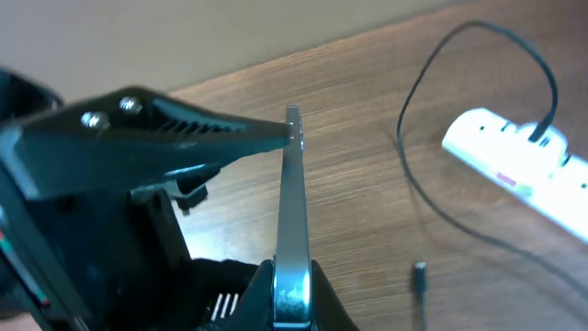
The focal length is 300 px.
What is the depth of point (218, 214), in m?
0.418
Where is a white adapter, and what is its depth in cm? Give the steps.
Location: (534, 168)
Edges: (512, 193), (556, 129)
Size in pixels = √((556 - 512)² + (193 - 129)²) = 78 px
Physical size ≈ 7.6 cm
Depth = focal length · physical size / size in pixels = 300 · 7.6 / 78 = 29.2 cm
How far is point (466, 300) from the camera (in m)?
0.300
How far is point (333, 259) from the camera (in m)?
0.350
